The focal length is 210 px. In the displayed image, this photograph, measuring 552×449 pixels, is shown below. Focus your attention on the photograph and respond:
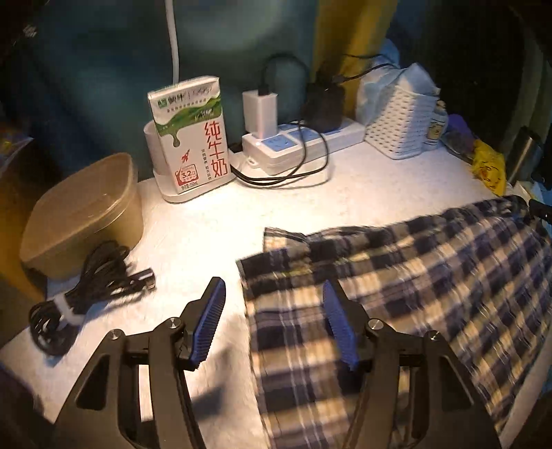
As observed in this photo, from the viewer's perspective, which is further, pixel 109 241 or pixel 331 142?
pixel 331 142

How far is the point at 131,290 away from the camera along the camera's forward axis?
0.461 feet

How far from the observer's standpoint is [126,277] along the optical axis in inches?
5.64

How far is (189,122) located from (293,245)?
141mm

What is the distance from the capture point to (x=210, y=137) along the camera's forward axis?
182 millimetres

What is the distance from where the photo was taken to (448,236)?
6.38 inches

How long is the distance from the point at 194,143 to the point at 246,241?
10.5 cm

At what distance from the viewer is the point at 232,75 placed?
18.7 cm

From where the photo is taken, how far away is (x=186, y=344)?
66 millimetres

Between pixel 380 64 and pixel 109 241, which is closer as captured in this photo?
pixel 109 241

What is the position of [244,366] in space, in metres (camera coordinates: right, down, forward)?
(-0.019, 0.089, 0.114)

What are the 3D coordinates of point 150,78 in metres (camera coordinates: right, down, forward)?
(-0.130, -0.156, 0.149)

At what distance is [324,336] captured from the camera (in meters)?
0.12

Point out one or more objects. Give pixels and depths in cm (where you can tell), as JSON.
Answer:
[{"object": "pants", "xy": [397, 294], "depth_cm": 13.7}, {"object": "white desk", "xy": [214, 228], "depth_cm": 18.9}, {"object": "brown bowl", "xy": [83, 218]}]

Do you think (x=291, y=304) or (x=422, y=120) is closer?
(x=291, y=304)

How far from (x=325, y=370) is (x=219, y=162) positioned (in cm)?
20.6

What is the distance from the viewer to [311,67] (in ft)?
0.67

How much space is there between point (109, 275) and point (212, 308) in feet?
0.40
